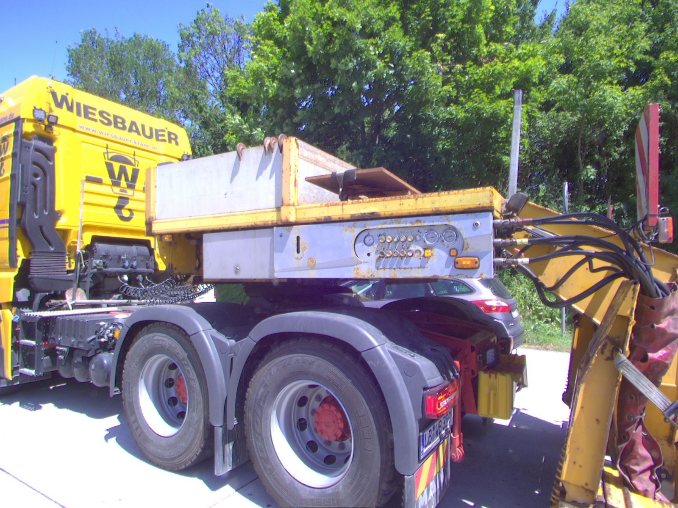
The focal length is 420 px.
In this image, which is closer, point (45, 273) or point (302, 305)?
point (302, 305)

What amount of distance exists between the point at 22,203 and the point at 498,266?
4915 millimetres

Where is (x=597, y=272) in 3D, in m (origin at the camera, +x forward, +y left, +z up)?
(2.15, -1.33, -0.09)

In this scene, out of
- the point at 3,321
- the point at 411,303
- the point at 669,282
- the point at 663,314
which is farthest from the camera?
the point at 3,321

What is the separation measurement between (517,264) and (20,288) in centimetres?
524

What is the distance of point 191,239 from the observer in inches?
121

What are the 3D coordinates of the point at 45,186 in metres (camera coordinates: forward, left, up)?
(4.66, 3.32, 0.73)

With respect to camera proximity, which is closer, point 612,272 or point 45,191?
point 612,272

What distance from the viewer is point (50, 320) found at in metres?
4.31

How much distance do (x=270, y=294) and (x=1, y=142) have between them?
3932mm

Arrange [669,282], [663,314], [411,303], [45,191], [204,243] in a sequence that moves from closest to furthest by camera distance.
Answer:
[663,314], [669,282], [204,243], [411,303], [45,191]

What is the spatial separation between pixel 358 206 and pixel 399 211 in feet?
0.74

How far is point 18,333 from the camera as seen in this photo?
4.37m

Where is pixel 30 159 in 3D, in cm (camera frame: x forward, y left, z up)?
(453, 339, 100)

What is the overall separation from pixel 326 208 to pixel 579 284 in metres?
1.30

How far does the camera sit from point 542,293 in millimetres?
2034

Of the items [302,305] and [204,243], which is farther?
[302,305]

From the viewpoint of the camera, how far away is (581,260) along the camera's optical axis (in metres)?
2.17

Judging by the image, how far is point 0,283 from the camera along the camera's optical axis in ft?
14.7

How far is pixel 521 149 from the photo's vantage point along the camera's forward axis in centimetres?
231

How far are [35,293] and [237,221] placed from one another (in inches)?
145

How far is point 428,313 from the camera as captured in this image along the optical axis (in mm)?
3732

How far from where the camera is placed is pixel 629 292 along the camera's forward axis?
1.93m
